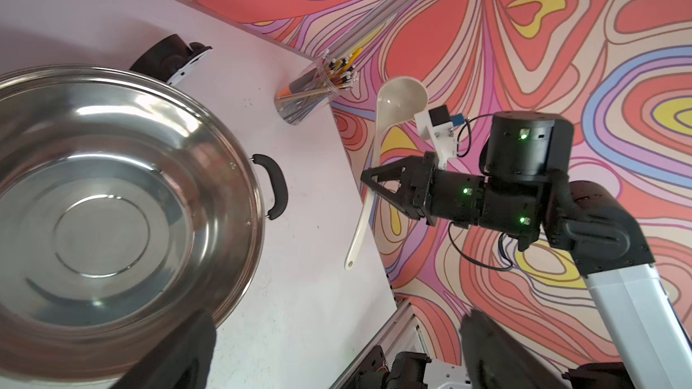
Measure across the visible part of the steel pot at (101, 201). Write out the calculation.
Physical size ≈ 24.4 cm
Edges: (101, 67), (101, 378)
Size in the image = 378 - 67 = 311 px
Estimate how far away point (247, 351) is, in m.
0.398
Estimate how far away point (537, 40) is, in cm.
61.5
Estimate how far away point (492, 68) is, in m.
0.668
